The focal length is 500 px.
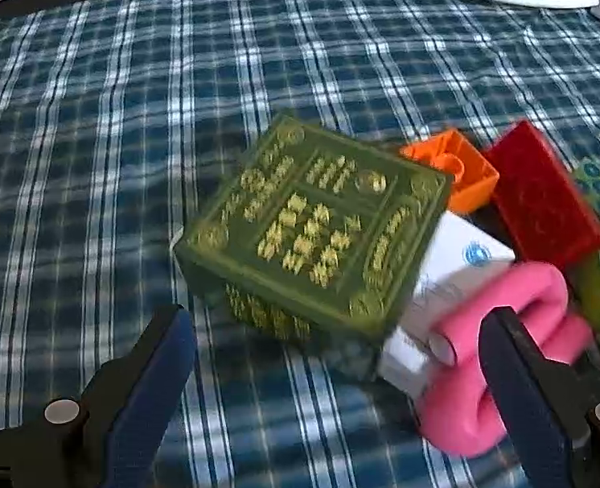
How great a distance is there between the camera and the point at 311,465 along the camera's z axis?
151 mm

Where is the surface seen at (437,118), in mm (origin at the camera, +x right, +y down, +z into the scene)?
(71, -64, 242)

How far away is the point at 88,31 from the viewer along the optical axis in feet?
0.935

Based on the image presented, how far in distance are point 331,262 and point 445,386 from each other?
0.168 ft

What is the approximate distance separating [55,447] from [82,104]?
0.713ft

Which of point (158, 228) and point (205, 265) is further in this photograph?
point (158, 228)

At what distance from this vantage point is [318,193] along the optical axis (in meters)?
0.149

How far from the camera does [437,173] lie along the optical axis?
0.502ft

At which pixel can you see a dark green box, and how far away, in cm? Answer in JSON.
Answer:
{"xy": [317, 243], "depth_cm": 13.9}

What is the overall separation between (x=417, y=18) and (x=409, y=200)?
0.673 ft

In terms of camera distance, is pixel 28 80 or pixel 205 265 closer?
pixel 205 265

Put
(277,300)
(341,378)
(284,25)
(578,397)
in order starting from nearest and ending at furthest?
(578,397)
(277,300)
(341,378)
(284,25)

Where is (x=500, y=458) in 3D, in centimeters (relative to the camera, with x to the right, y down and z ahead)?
(6.7, 7.6, 15.0)

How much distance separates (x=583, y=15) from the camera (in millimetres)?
316

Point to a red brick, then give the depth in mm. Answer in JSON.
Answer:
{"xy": [546, 207], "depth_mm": 181}

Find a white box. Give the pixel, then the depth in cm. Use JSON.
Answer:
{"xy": [454, 279], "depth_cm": 16.8}

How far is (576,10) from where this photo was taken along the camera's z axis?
12.48 inches

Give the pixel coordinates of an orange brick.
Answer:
(454, 163)

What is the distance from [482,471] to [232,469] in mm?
83

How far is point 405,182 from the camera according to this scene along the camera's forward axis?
0.495ft

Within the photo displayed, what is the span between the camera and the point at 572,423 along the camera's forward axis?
0.071 m
